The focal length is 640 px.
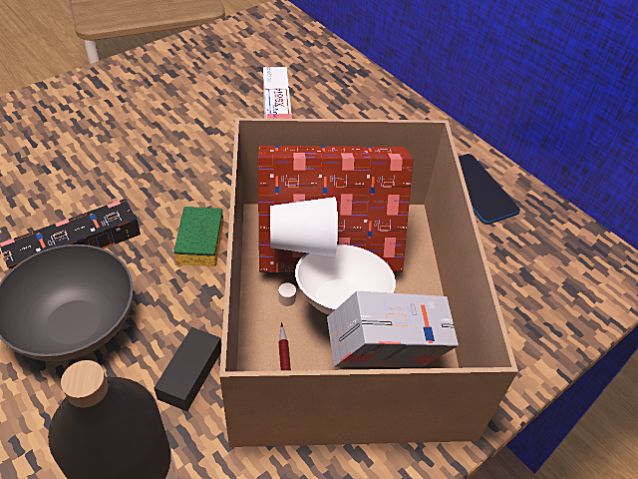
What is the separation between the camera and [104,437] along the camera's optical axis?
1.581ft

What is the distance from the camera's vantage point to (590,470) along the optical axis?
1524 millimetres

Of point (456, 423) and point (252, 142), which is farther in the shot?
point (252, 142)

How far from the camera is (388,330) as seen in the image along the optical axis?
69.5cm

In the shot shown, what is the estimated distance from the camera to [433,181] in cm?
97.0

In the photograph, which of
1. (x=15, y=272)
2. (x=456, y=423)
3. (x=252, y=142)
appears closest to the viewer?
(x=456, y=423)

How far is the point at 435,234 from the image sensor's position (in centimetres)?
95.9

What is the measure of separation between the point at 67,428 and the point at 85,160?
0.670 meters

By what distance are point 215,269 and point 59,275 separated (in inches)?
8.37

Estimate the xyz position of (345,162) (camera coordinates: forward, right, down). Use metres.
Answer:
(0.832, 0.035, -0.101)

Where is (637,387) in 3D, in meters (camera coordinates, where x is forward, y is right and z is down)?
(1.677, 0.838, 0.390)

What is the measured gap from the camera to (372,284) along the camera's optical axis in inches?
33.36

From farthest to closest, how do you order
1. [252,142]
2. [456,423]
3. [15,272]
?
[252,142]
[15,272]
[456,423]

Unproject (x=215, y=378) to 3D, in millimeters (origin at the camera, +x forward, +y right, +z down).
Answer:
(811, -131, 177)

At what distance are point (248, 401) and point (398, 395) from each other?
0.517ft

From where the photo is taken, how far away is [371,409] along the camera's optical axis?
695 millimetres

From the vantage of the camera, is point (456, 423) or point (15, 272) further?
point (15, 272)

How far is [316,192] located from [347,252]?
93 millimetres

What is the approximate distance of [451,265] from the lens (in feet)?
2.861

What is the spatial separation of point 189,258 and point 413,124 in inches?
14.63

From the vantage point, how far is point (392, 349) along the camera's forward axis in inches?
27.87

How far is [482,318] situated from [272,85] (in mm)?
548
